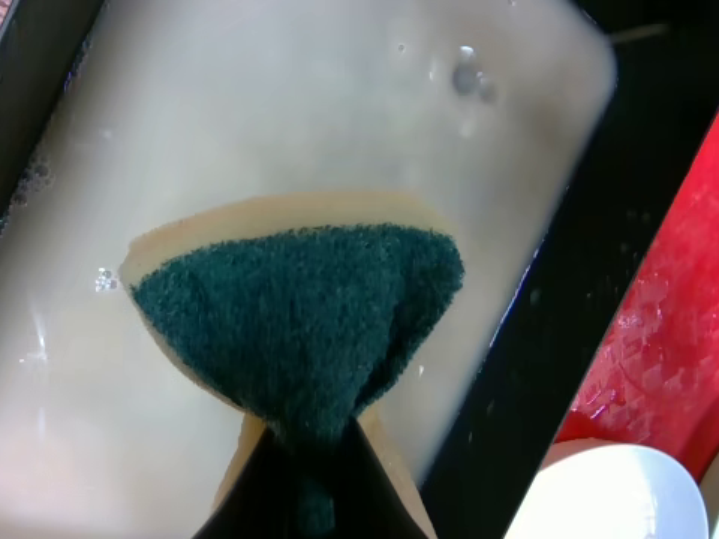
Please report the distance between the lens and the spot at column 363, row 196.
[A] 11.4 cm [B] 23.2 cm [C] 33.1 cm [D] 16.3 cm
[D]
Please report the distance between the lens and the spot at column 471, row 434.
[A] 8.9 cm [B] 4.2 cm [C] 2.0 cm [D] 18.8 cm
[D]
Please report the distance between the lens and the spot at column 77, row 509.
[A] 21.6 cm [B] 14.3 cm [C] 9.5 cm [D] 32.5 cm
[B]
